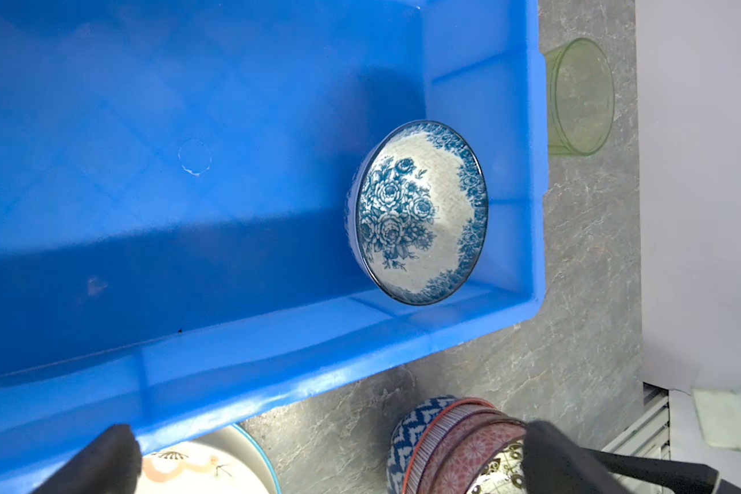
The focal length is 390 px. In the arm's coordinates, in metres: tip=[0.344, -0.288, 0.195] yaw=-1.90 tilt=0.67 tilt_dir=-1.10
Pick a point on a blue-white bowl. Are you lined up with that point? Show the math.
Blue-white bowl: pixel (419, 212)
Where the gripper would land, going straight down: (185, 311)
Gap right in the picture ≈ 0.176 m
Gap up in the picture ≈ 0.061 m
Picture right, in the arm's axes = (cos(yaw), sin(yaw)) = (cos(-1.90), sin(-1.90)) = (-0.323, -0.946)
Picture up, in the arm's axes = (-sin(yaw), cos(yaw)) = (0.946, -0.323)
Move = gap right × picture right + gap up × picture up = 0.176 × (-0.323, -0.946) + 0.061 × (0.946, -0.323) = (0.001, -0.186) m
Goal = tip + move = (0.344, -0.288) + (0.001, -0.186) = (0.345, -0.474) m
Length of the move = √(0.001² + (-0.186)²) = 0.186 m
Lined up (within 0.02 m)? 0.186 ≥ 0.02, so no
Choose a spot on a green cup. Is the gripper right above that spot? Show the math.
Green cup: pixel (581, 97)
Where the gripper would land, going straight down: (185, 311)
Gap right in the picture ≈ 0.272 m
Gap up in the picture ≈ 0.142 m
Picture right, in the arm's axes = (cos(yaw), sin(yaw)) = (cos(-1.90), sin(-1.90)) = (-0.323, -0.946)
Picture up, in the arm's axes = (-sin(yaw), cos(yaw)) = (0.946, -0.323)
Move = gap right × picture right + gap up × picture up = 0.272 × (-0.323, -0.946) + 0.142 × (0.946, -0.323) = (0.046, -0.303) m
Goal = tip + move = (0.344, -0.288) + (0.046, -0.303) = (0.390, -0.591) m
Length of the move = √(0.046² + (-0.303)²) = 0.306 m
Lined up (within 0.02 m)? 0.306 ≥ 0.02, so no
